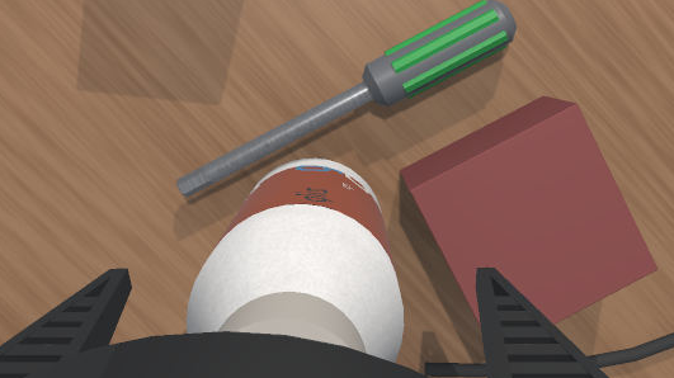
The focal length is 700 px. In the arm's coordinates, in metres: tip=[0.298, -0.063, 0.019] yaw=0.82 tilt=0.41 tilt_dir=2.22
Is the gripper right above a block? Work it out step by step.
Block: at (532, 209)
Spot straight below the gripper: (307, 245)
Gap right in the image ≈ 0.064 m
Gap up in the image ≈ -0.001 m
Image right, in the arm's axes = (cos(yaw), sin(yaw)) = (cos(0.82), sin(0.82)) = (0.682, 0.731)
Image up, in the arm's axes = (-sin(yaw), cos(yaw)) = (-0.731, 0.682)
Move = gap right × image right + gap up × image up = 0.064 × (0.682, 0.731) + (-0.001) × (-0.731, 0.682) = (0.044, 0.046) m
Target = tip + move = (0.298, -0.063) + (0.044, 0.046) = (0.342, -0.017) m
Distance to move = √(0.044² + 0.046²) = 0.064 m
Lined up (within 0.02 m)? 0.064 ≥ 0.02, so no
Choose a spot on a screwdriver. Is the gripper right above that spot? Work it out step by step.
Screwdriver: at (382, 83)
Spot straight below the gripper: (307, 245)
Gap right in the image ≈ 0.021 m
Gap up in the image ≈ 0.036 m
Image right, in the arm's axes = (cos(yaw), sin(yaw)) = (cos(0.82), sin(0.82)) = (0.682, 0.731)
Image up, in the arm's axes = (-sin(yaw), cos(yaw)) = (-0.731, 0.682)
Move = gap right × image right + gap up × image up = 0.021 × (0.682, 0.731) + 0.036 × (-0.731, 0.682) = (-0.012, 0.040) m
Target = tip + move = (0.298, -0.063) + (-0.012, 0.040) = (0.286, -0.023) m
Distance to move = √((-0.012)² + 0.040²) = 0.042 m
Lined up (within 0.02 m)? 0.042 ≥ 0.02, so no
